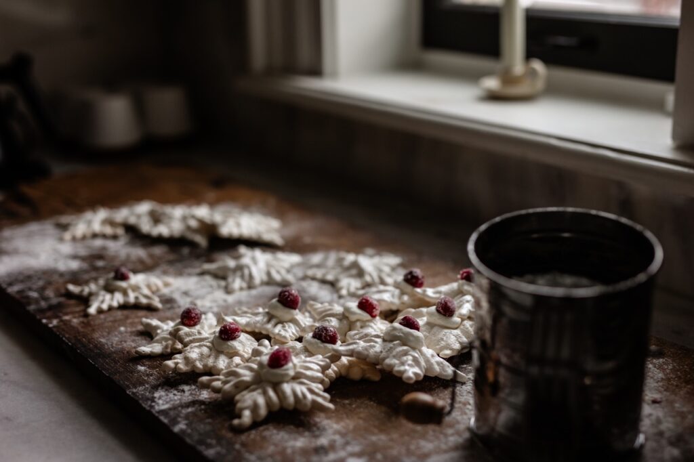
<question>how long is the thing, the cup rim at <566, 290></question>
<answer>I make the cup rim at <566, 290> about 115mm.</answer>
